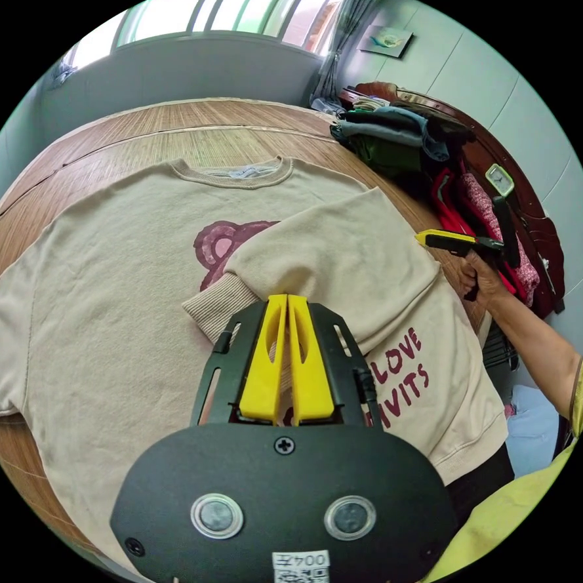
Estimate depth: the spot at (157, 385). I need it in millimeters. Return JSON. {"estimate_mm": 118}
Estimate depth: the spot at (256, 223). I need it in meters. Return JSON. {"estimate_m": 0.244}
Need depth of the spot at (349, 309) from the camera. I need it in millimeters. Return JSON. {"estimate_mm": 218}
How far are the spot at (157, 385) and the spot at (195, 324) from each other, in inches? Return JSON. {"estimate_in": 2.6}
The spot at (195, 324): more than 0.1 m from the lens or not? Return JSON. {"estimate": true}
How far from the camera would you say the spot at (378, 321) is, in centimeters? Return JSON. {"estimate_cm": 22.1}
